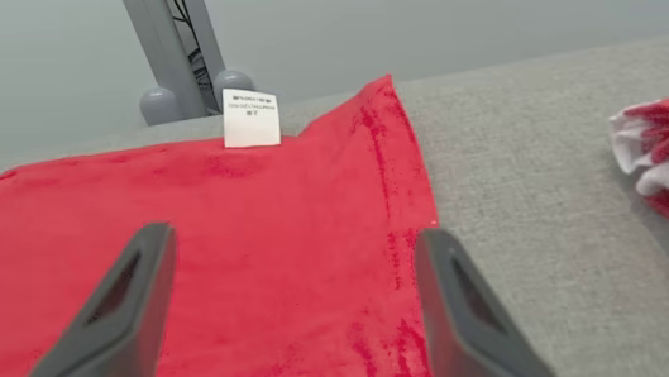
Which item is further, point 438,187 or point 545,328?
point 438,187

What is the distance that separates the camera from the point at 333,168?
252 millimetres

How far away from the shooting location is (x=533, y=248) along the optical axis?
0.201 meters

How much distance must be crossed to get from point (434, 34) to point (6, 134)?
44.6 cm

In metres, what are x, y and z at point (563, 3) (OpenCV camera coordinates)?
(0.210, -0.171, 0.584)

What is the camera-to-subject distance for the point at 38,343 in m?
0.200

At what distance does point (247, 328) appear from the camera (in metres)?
0.190

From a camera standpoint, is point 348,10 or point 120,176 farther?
point 348,10

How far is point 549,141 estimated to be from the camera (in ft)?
0.814

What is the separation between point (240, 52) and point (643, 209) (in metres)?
0.463

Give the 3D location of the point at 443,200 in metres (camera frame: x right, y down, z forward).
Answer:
(0.039, 0.004, 0.227)

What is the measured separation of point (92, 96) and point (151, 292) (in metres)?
0.576

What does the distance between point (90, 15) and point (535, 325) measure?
0.519 m

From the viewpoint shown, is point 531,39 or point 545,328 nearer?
point 545,328

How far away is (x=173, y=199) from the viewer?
10.15 inches

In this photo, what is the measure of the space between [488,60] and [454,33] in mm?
46

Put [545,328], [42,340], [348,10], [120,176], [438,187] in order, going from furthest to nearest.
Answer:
1. [348,10]
2. [120,176]
3. [438,187]
4. [42,340]
5. [545,328]

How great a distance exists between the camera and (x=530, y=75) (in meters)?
0.307

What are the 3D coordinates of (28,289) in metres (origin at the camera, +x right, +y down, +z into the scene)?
(-0.115, 0.037, 0.225)

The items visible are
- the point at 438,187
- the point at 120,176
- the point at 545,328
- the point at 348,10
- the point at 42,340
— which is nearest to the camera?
the point at 545,328

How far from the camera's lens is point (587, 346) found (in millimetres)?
169

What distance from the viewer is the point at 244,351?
180mm

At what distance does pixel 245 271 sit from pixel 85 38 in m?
0.451
